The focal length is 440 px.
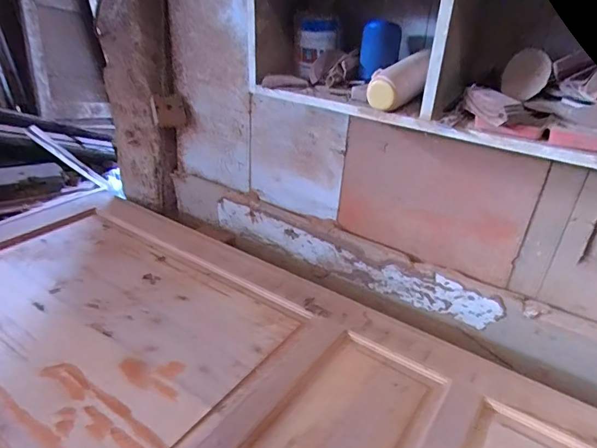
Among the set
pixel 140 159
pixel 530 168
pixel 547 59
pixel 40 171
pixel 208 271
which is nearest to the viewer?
pixel 547 59

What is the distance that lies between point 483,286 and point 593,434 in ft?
1.187

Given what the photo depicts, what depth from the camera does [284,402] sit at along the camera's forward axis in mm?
816

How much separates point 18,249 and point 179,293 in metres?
0.530

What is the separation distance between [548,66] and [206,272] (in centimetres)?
89.6

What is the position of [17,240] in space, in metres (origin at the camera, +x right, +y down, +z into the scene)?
(-0.832, 0.048, 1.292)

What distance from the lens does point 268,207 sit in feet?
4.462

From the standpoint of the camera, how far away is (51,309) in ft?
3.443

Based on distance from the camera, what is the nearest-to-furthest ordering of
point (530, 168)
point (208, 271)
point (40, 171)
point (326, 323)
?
point (530, 168), point (326, 323), point (208, 271), point (40, 171)

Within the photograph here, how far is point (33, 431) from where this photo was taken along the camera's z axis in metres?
0.746

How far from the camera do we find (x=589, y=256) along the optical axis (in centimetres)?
92.0

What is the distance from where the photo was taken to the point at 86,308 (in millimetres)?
1052

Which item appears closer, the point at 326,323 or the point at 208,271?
the point at 326,323

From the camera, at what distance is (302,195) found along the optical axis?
1303 mm

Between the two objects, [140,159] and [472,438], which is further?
[140,159]

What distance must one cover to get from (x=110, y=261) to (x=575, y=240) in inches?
46.41

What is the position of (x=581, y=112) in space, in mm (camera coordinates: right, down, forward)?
(431, -170, 664)

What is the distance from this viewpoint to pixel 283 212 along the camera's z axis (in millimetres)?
1338

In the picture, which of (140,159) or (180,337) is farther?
(140,159)

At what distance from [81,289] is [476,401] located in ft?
3.147

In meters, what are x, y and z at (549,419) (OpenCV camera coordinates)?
(0.467, 0.363, 0.810)

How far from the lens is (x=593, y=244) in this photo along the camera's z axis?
907mm

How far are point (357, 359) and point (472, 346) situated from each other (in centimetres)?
38.2
